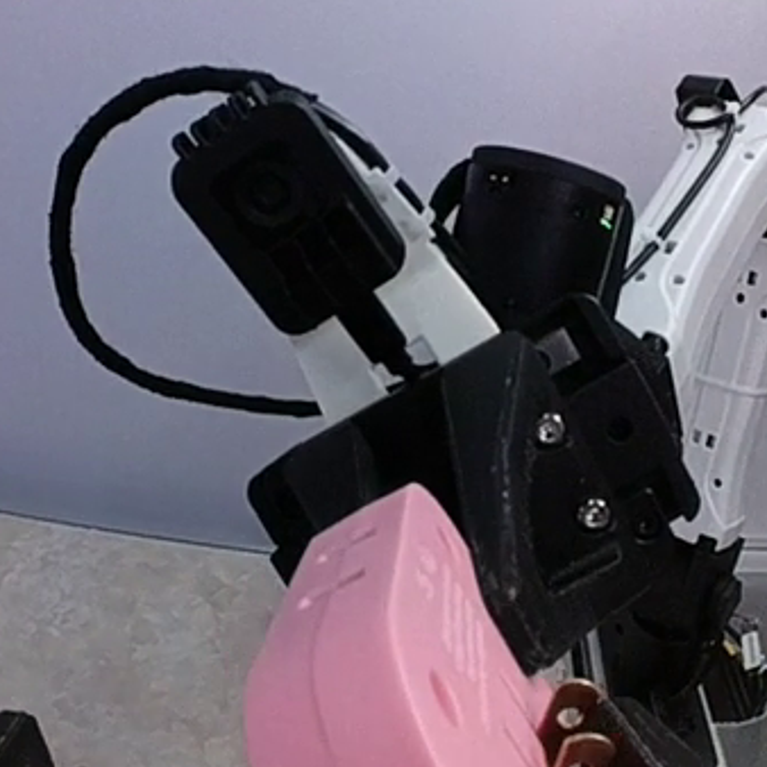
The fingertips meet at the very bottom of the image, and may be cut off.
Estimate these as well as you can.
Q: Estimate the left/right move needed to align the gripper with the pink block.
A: 6 millimetres right.
